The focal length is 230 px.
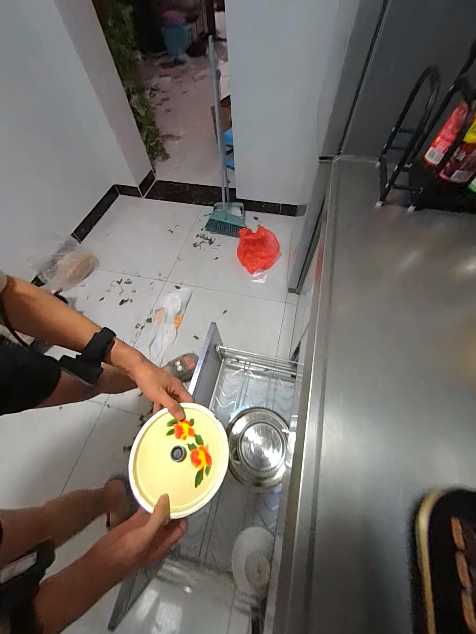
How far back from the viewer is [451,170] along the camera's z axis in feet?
1.547

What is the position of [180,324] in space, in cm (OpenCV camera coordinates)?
(-33.7, 4.4, 132.2)

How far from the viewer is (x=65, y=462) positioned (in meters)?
0.924

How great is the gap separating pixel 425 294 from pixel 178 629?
54.47 inches

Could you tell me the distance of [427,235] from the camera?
0.601 m

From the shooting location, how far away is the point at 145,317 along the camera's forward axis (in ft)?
4.634

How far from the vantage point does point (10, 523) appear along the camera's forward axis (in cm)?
51.6

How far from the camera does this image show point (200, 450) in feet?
1.297

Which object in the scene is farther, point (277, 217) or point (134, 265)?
point (134, 265)

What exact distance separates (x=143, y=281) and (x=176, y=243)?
538 millimetres

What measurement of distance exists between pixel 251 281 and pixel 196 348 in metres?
0.661

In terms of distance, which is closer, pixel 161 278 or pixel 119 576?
pixel 119 576

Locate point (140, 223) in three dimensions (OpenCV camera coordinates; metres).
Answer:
(-0.763, -0.736, 1.769)

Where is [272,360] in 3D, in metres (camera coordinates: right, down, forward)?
(0.157, 0.198, 1.017)

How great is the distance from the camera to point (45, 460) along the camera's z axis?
36.27 inches

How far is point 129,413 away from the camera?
1113mm

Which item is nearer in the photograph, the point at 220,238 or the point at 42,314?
the point at 42,314

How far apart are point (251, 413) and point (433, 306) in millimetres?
705

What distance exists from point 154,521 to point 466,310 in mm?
870

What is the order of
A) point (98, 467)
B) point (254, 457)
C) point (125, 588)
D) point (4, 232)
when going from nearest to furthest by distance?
point (125, 588)
point (254, 457)
point (98, 467)
point (4, 232)

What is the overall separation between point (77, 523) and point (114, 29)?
2.730 meters

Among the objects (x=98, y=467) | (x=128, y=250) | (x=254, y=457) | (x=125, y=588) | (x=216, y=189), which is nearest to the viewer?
(x=125, y=588)

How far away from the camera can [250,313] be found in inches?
52.95
